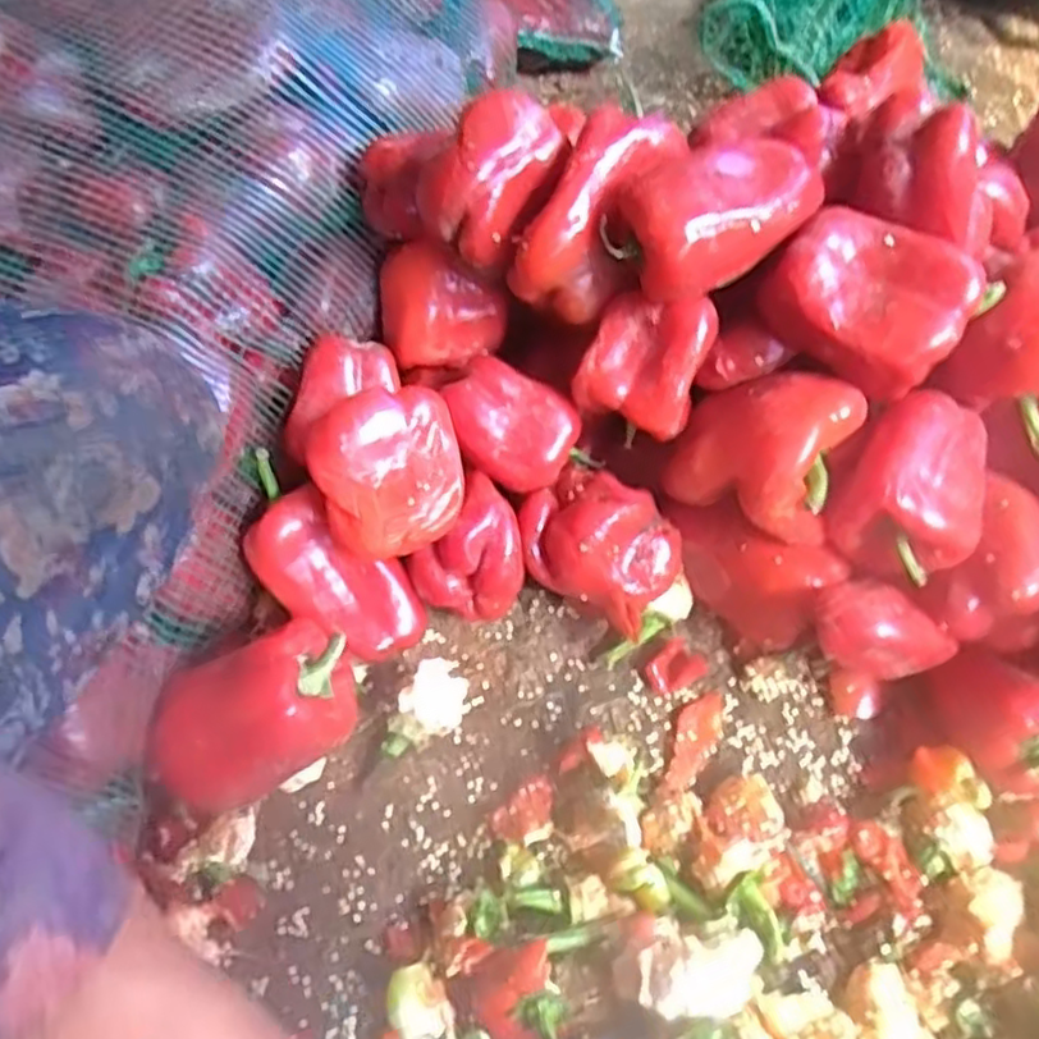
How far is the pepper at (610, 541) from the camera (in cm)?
50.2
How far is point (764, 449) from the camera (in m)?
0.430
